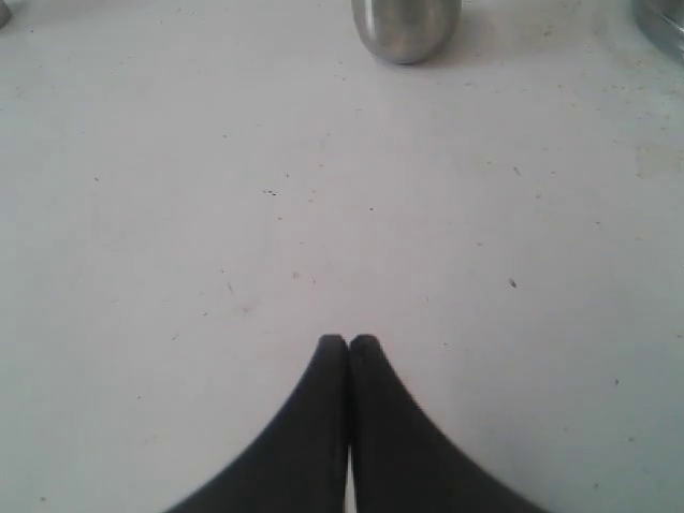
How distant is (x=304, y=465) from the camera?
7.0cm

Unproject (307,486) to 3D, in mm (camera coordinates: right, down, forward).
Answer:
(-4, 28, 65)

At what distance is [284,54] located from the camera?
40.9 centimetres

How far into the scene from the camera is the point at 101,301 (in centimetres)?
27.5

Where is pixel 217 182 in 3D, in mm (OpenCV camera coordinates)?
(-76, -45, 322)

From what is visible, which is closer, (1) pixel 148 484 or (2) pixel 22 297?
(1) pixel 148 484

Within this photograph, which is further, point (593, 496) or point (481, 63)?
point (481, 63)

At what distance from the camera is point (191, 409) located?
229mm

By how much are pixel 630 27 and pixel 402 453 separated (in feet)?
1.317

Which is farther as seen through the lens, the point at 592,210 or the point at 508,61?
the point at 508,61

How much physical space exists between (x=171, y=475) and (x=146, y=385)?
0.044 metres

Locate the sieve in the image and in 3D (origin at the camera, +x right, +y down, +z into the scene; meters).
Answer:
(665, 20), at (0.198, -0.144, 0.321)

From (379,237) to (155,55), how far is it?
0.282 m

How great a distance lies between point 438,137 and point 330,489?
28.2 centimetres

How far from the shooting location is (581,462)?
0.195m

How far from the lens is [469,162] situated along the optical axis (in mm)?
303

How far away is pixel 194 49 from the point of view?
430 millimetres

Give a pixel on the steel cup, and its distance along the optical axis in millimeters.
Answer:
[406,25], 342 millimeters

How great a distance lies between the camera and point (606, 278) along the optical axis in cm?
24.2
